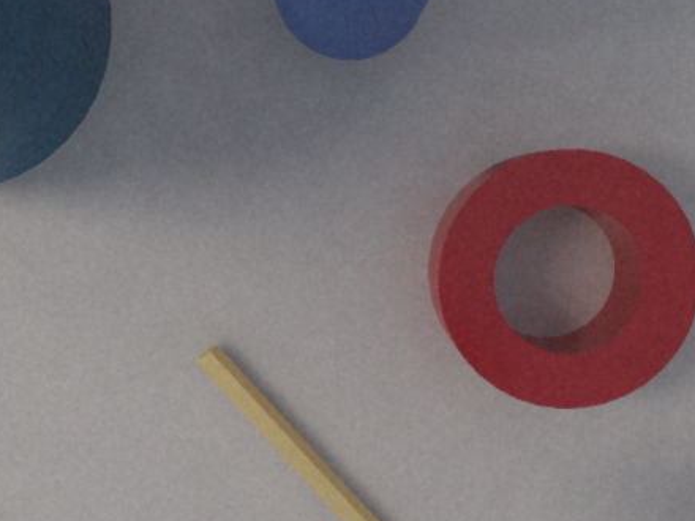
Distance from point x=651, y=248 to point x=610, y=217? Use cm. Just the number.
1.1
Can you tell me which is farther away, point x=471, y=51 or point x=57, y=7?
point x=471, y=51
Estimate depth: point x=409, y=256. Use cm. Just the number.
19.4
